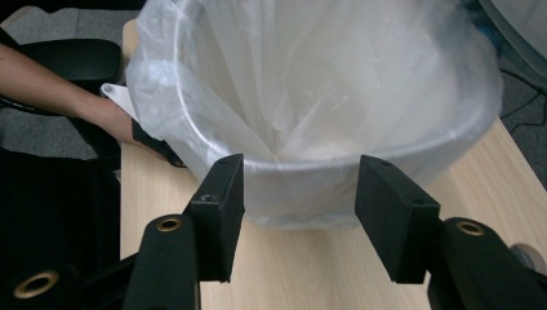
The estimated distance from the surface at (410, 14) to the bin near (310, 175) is 0.173 m.
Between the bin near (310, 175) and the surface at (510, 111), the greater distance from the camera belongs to the surface at (510, 111).
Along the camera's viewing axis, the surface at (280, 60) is 0.298 m out.
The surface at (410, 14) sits 0.229 m from the camera.
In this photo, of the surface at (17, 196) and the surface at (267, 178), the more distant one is the surface at (17, 196).
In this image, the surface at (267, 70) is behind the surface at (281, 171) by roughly 0.140 m.
